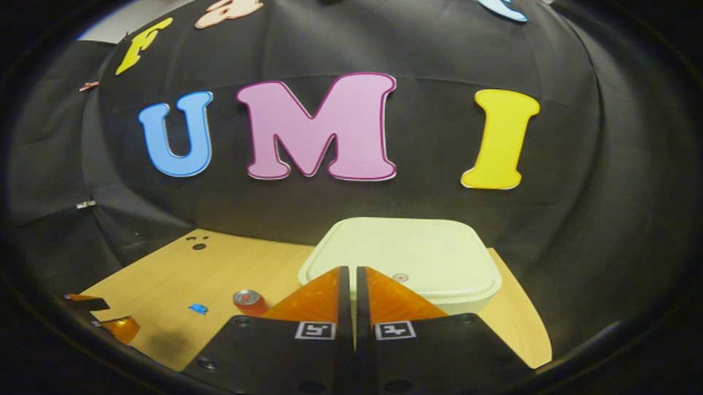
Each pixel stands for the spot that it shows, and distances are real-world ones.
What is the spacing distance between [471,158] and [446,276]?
365 mm

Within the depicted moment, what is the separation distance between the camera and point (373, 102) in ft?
1.37

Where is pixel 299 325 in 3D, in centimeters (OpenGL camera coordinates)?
(-2.0, -5.6, -6.9)

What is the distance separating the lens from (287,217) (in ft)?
2.02

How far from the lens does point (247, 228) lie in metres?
0.67

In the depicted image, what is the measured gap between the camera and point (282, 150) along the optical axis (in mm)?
498

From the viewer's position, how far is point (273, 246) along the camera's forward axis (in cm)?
73.2

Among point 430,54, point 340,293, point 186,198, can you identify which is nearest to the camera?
point 340,293

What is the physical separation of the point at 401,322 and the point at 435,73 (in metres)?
0.48

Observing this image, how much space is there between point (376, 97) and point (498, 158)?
0.33 metres

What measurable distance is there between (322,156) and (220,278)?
1.644 ft

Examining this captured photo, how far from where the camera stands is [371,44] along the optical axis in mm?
338

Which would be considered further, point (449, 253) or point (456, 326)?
point (449, 253)

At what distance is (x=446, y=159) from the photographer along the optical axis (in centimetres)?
46.1

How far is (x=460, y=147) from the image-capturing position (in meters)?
0.44

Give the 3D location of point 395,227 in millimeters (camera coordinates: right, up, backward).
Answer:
(66, -51, -326)

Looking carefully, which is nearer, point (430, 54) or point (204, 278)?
point (430, 54)

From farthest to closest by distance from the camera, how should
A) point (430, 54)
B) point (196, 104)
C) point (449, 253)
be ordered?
point (196, 104) → point (430, 54) → point (449, 253)

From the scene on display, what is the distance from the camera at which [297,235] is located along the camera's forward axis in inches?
25.75

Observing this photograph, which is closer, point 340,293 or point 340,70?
point 340,293

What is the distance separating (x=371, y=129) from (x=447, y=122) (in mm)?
168

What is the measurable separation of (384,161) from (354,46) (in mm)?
303

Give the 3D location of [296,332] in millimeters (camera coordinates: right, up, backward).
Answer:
(-20, -57, -64)
